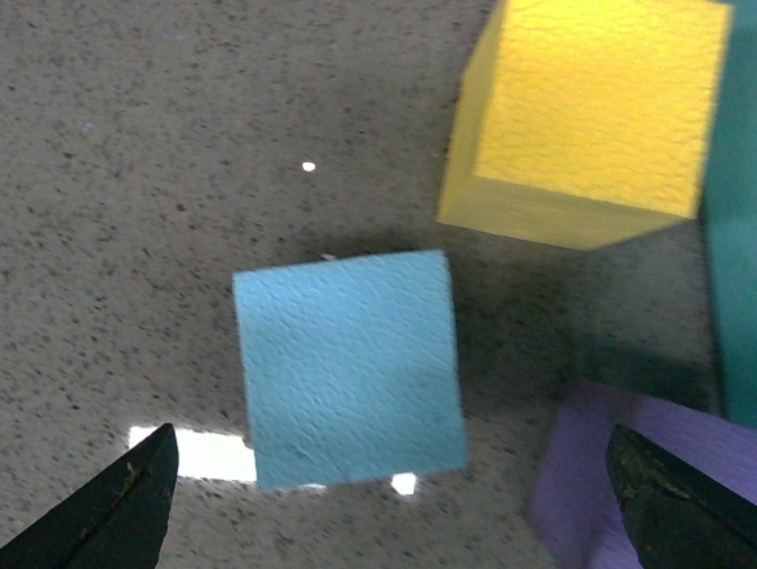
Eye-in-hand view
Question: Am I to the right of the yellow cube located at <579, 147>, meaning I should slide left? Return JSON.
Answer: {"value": false}

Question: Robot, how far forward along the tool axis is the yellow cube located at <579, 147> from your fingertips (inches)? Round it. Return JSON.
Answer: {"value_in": 2}

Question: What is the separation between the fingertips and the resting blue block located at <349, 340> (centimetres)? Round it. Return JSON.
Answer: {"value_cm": 3}

